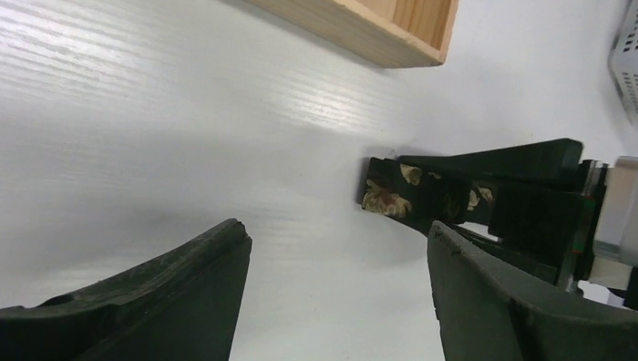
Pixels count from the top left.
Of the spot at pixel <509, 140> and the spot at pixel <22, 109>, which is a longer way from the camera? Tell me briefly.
I'd go with the spot at pixel <509, 140>.
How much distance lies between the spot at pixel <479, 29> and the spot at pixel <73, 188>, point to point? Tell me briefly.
Straight line: 31.2 cm.
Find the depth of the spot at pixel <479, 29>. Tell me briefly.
32.4 cm.
